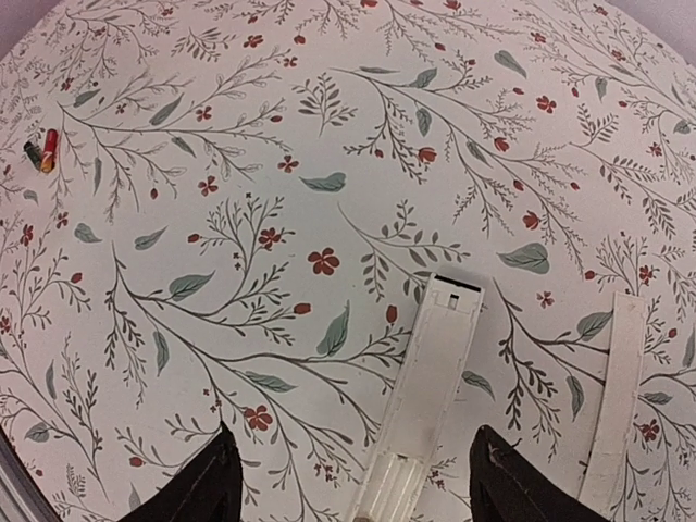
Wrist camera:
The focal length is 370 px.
How much up-down offset separates the red battery from the TCP's approach line in the tool frame?
A. down 8 centimeters
B. up 8 centimeters
B
Am I to the right of the thin white cover strip at 624,364, meaning I should slide left?
A. No
B. Yes
A
9 centimeters forward along the gripper axis — would that still leave it short of the red battery?
A. No
B. Yes
B
